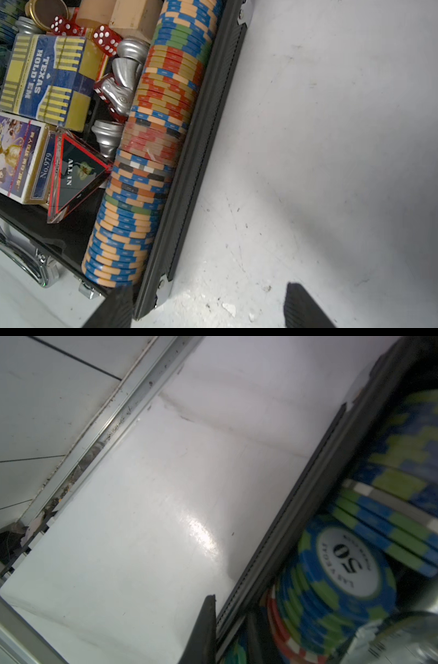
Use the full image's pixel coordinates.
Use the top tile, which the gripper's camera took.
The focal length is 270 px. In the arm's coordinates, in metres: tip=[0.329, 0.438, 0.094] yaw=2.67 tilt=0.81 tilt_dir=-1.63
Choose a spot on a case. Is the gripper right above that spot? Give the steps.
Case: at (205, 126)
Spot straight below the gripper: (259, 272)
Error right in the image: about -0.024 m
Error up in the image: about 0.082 m
Image right, in the arm's axes = (cos(yaw), sin(yaw)) = (cos(2.67), sin(2.67)) = (-0.891, 0.454)
Image up, in the arm's axes = (-sin(yaw), cos(yaw)) = (-0.454, -0.891)
Move = error right * image right + error up * image up = -0.024 * (-0.891, 0.454) + 0.082 * (-0.454, -0.891) = (-0.016, -0.084) m
Goal = tip + move = (0.329, 0.438) + (-0.016, -0.084) = (0.313, 0.354) m
Length of the move = sqrt((-0.016)^2 + (-0.084)^2) = 0.086 m
Lined up (within 0.02 m)? 0.086 >= 0.02, so no
